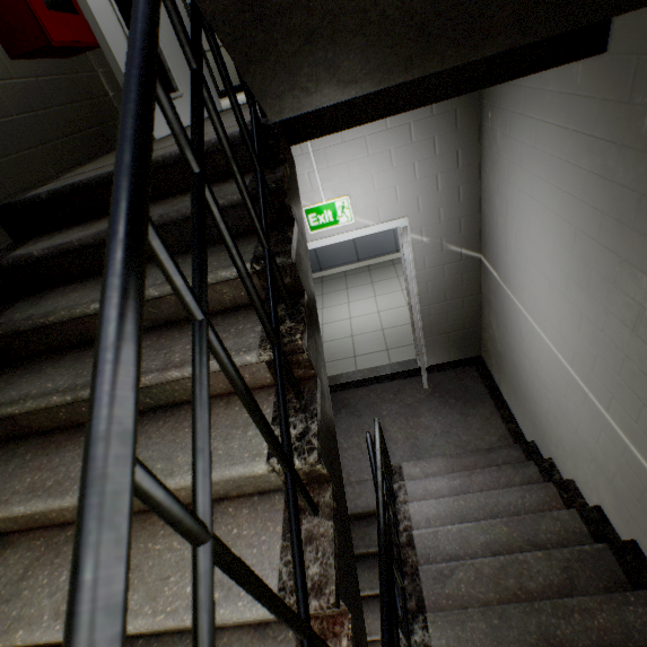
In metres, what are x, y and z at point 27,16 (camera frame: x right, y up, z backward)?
(-1.64, 1.70, -2.07)

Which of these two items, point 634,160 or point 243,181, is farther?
point 634,160

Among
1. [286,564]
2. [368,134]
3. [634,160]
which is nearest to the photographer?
[286,564]

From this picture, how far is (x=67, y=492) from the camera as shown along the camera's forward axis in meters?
1.17

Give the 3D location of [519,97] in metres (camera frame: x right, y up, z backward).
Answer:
(1.33, 1.52, -2.46)

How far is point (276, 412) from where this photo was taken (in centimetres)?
120

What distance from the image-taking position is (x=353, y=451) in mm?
4209

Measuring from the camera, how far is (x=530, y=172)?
2529mm

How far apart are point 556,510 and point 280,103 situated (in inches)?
122

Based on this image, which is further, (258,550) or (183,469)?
(183,469)

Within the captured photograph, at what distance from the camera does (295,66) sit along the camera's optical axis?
1.18 meters

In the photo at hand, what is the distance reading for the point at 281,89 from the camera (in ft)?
4.26

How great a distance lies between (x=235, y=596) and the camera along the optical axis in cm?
95

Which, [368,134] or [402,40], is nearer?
[402,40]

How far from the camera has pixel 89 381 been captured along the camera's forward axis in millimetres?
1324

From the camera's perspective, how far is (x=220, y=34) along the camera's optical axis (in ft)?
3.20

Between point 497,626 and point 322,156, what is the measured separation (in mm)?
3628

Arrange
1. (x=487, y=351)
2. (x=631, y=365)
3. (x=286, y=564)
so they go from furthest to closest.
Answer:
(x=487, y=351) > (x=631, y=365) > (x=286, y=564)

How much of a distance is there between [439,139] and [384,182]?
595 mm

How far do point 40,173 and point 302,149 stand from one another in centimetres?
200

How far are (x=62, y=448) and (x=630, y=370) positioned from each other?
2.68m

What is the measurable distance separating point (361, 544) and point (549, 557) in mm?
1833

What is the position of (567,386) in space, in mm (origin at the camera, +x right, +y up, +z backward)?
(1807, -473, -2640)
